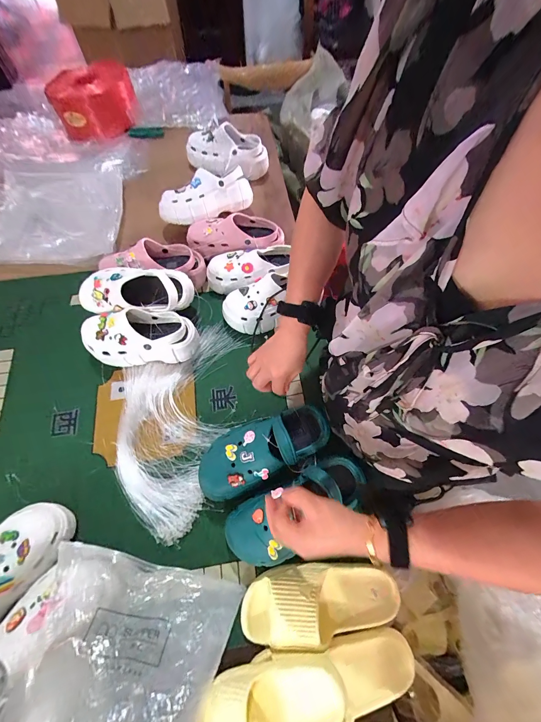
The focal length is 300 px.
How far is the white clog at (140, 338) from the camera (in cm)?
67.4
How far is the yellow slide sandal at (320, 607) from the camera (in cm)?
49.4
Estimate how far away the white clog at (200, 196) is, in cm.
82.9
